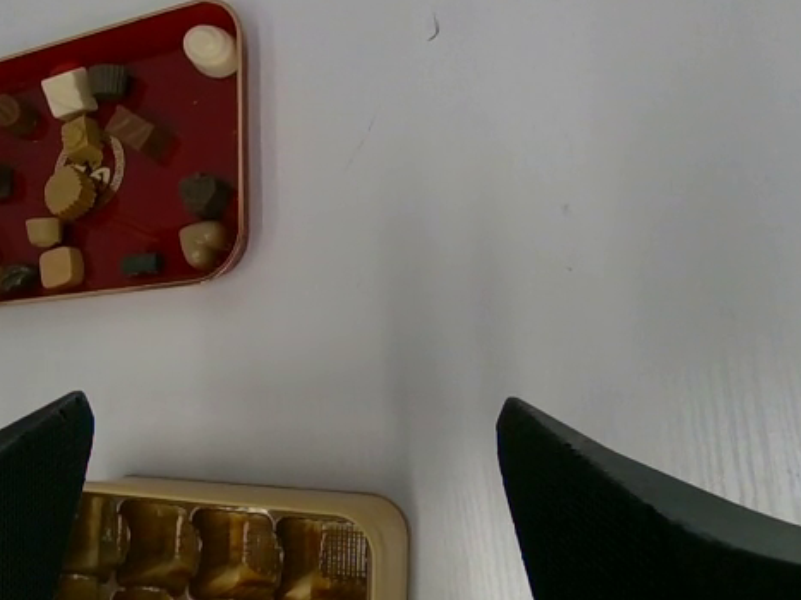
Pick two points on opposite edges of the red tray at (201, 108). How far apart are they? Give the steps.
Physical span ≈ 16.4 cm
Edge pixels: (72, 37), (98, 291)
Span in pixels = √((98 - 72)² + (291 - 37)²) = 255 px
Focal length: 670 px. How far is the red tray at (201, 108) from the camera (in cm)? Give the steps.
Depth = focal length × physical span / span in pixels = 670 × 16.4 / 255 = 43.1 cm
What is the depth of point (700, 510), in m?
0.086
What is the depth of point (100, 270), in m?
0.412
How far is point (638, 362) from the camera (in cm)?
29.5
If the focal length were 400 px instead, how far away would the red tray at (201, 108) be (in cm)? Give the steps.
Depth = focal length × physical span / span in pixels = 400 × 16.4 / 255 = 25.7 cm
